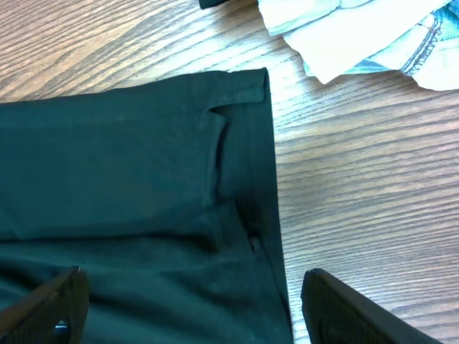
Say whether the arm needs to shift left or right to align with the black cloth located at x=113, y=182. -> left
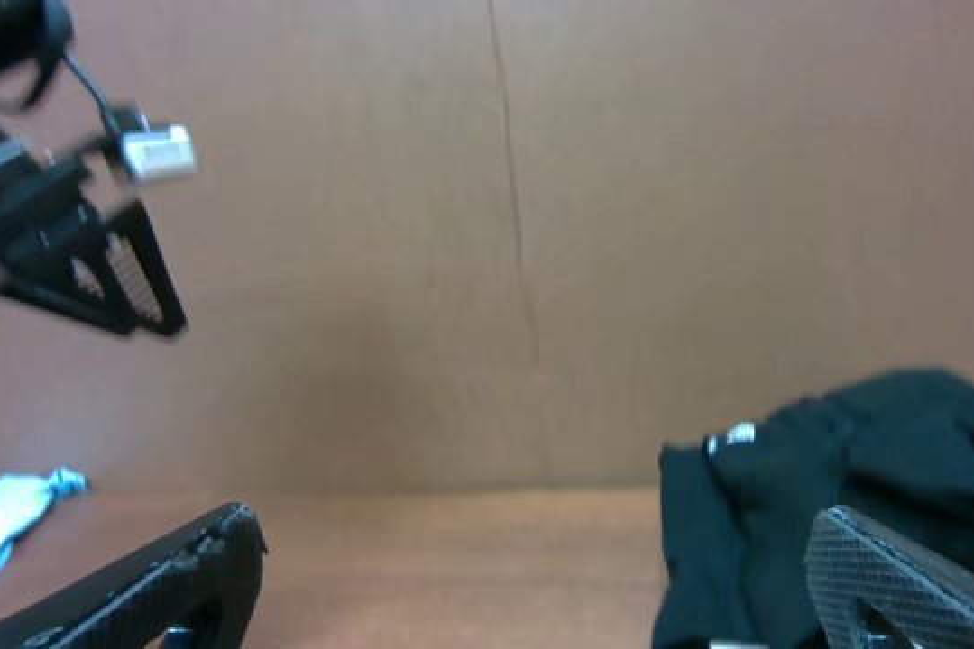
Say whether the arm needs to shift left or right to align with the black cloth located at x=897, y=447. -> right
